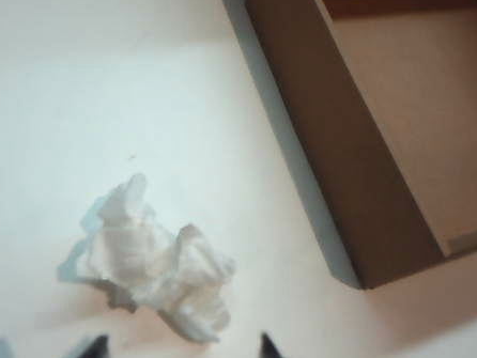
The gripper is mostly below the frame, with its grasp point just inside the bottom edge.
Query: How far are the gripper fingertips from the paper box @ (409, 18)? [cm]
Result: 31.0 cm
